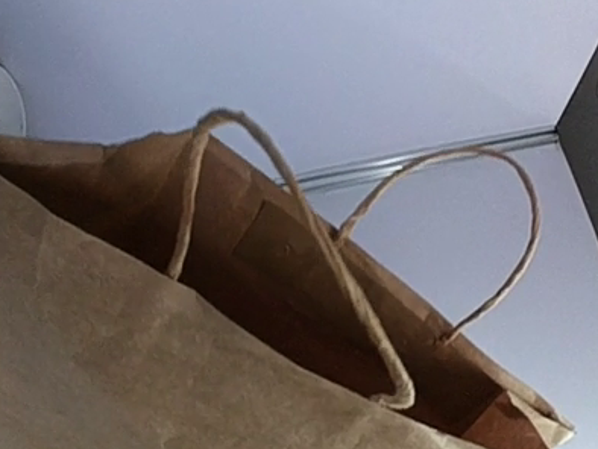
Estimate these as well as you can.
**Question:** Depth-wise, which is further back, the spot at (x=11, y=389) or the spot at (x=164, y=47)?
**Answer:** Ranking the spot at (x=11, y=389) and the spot at (x=164, y=47) by depth, the farther comes out as the spot at (x=164, y=47).

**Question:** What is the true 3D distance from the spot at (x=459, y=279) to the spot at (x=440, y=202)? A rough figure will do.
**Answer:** Measured point to point, the spot at (x=459, y=279) and the spot at (x=440, y=202) are 16 cm apart.

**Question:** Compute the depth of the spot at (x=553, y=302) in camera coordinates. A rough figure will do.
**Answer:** The scene depth at the spot at (x=553, y=302) is 85 cm.

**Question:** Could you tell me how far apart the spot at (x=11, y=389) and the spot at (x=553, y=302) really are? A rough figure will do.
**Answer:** The distance from the spot at (x=11, y=389) to the spot at (x=553, y=302) is 88 cm.

